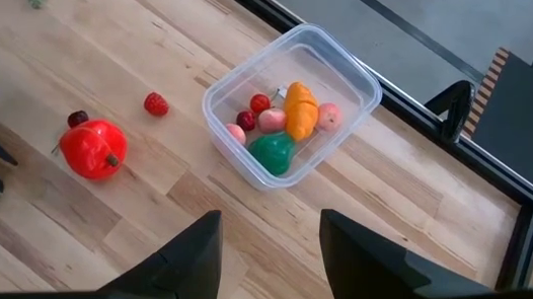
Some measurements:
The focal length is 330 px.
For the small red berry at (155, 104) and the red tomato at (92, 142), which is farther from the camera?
the small red berry
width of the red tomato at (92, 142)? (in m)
about 0.057 m
